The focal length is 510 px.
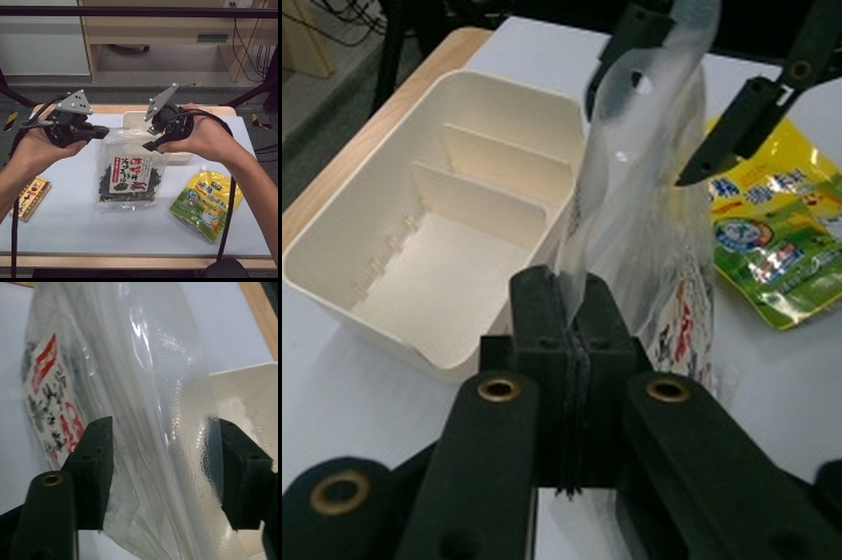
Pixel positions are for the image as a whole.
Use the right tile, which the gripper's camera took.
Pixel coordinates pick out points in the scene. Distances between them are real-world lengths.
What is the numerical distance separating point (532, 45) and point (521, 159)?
0.231 meters

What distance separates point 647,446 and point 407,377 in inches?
13.26

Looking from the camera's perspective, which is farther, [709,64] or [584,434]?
[709,64]

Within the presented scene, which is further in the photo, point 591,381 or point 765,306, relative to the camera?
point 765,306

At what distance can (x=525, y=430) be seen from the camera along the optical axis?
2.54 inches

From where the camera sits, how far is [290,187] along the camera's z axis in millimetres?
1305

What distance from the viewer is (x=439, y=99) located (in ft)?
1.369

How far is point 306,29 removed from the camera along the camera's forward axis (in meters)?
1.387

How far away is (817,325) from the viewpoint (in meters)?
0.383

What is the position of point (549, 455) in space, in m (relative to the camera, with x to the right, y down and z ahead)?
(-0.002, 0.028, 0.082)

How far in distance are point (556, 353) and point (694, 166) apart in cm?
11.4

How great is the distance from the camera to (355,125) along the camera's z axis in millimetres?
1420

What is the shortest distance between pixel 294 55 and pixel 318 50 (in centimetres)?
12.2

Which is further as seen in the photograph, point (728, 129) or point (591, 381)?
point (728, 129)

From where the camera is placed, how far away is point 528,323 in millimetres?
90

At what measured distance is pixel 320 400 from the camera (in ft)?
1.203

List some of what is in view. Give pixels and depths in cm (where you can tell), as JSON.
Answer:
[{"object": "cream divided bin", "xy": [393, 220], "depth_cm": 41.5}, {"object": "bag", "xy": [638, 199]}]

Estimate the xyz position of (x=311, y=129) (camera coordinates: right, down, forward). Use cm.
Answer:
(-74.3, -44.7, 142.1)
